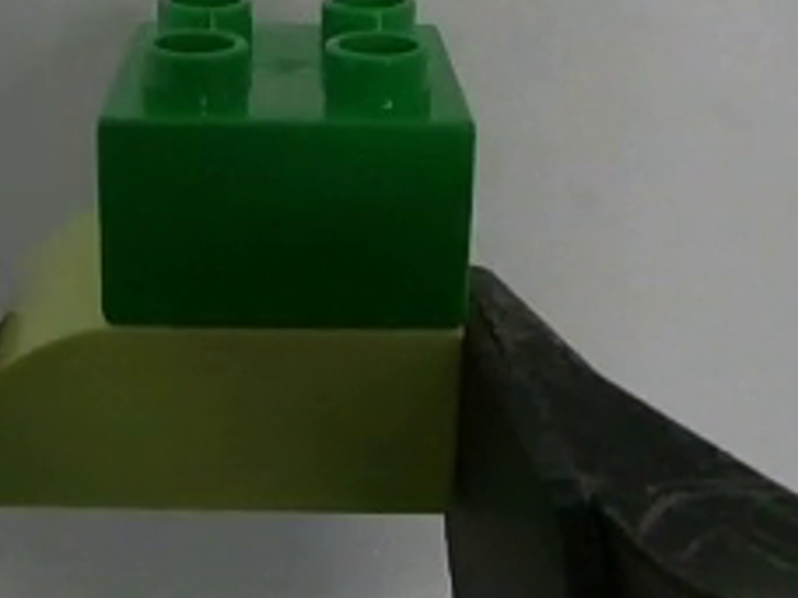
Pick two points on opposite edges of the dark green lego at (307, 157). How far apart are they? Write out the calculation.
True span ≈ 3.1 cm
Edge pixels: (99, 157), (474, 157)
Span in the image = 474 − 99 = 375 px
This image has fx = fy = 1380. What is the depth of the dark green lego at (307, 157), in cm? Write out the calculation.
Distance = focal length × true span / span in the image = 1380 × 3.1 / 375 = 11.4 cm
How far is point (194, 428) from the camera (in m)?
0.123
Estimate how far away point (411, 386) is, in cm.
12.1
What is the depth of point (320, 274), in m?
0.118
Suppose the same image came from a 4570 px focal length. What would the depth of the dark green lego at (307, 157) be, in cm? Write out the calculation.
Distance = focal length × true span / span in the image = 4570 × 3.1 / 375 = 37.8 cm
